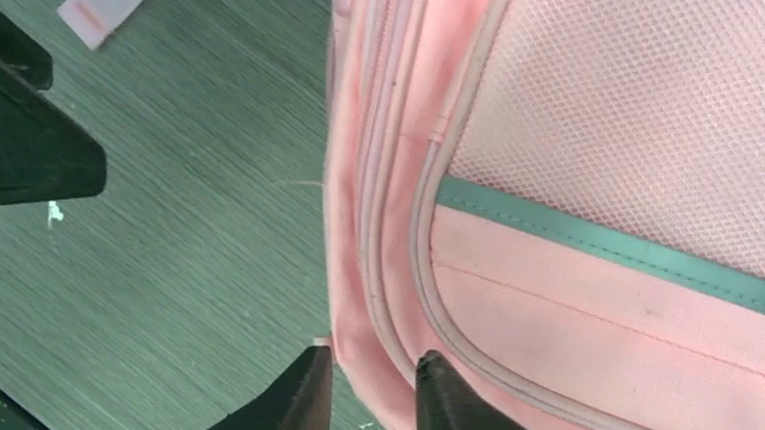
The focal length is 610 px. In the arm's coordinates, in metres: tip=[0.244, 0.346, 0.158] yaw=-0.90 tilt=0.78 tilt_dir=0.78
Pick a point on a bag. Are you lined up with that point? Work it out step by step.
Bag: pixel (654, 184)
Going straight down, the gripper lands at: (389, 323)
Gap right in the picture ~ 0.082 m
Gap up in the picture ~ 0.046 m
Picture right, in the arm's axes = (cos(yaw), sin(yaw)) = (cos(-0.90), sin(-0.90)) = (0.622, -0.783)
Picture up, in the arm's axes = (-sin(yaw), cos(yaw)) = (0.783, 0.622)
Move = gap right * picture right + gap up * picture up = 0.082 * (0.622, -0.783) + 0.046 * (0.783, 0.622) = (0.087, -0.036) m
Target = tip + move = (0.244, 0.346) + (0.087, -0.036) = (0.331, 0.310) m
Length of the move = sqrt(0.087**2 + (-0.036)**2) = 0.094 m
Lined up (within 0.02 m)? 0.094 >= 0.02, so no
